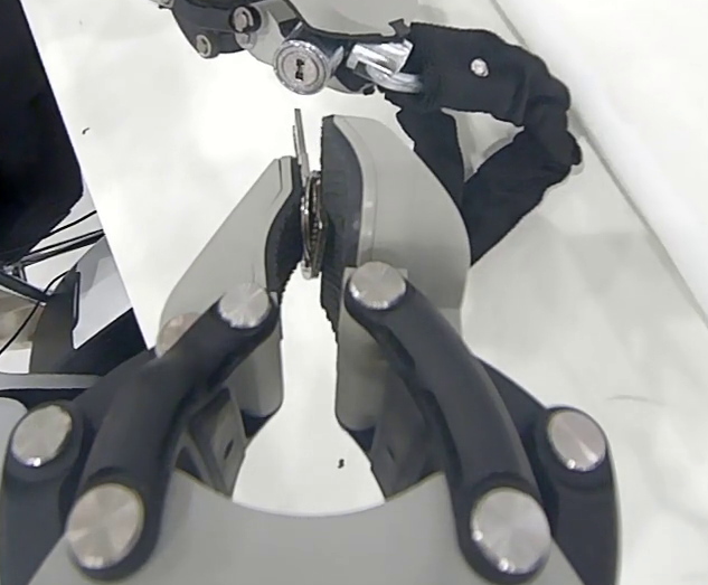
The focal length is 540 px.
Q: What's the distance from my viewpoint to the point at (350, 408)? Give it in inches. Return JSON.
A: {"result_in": 4}
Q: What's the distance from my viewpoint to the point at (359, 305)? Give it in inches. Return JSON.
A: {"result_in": 3}
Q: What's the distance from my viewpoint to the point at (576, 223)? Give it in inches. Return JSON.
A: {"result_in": 11}
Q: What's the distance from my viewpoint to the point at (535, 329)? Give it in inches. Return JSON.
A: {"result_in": 12}
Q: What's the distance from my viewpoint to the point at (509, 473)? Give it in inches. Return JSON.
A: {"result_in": 3}
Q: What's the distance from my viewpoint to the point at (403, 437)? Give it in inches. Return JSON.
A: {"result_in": 3}
